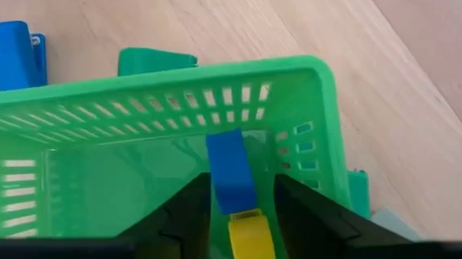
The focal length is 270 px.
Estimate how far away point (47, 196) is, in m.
0.141
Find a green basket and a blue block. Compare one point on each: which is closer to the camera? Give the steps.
Green basket: pixel (70, 144), depth ≈ 13.9 cm
Blue block: pixel (235, 194), depth ≈ 10.5 cm
Depths: 10.5 < 13.9
Closer: blue block
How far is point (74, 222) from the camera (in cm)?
13.9
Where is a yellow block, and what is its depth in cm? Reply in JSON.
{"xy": [251, 243], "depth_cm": 10.5}
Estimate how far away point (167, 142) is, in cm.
14.0
